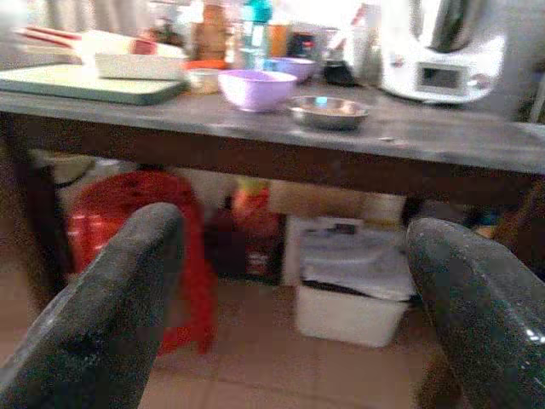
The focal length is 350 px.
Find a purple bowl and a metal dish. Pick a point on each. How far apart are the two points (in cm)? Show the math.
Purple bowl: at (256, 91), depth ≈ 60.1 cm
Metal dish: at (317, 117), depth ≈ 56.4 cm
Offset across the image ≈ 11.4 cm
Depth offset = 60.1 − 56.4 = 3.7 cm
Total distance = √(offset across the image² + depth offset²) = √(11.4² + 3.7²) = 12.0 cm
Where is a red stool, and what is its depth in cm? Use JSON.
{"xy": [106, 204], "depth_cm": 81.7}
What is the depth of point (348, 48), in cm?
103.6
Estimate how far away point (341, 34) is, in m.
1.033
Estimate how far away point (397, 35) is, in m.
0.898
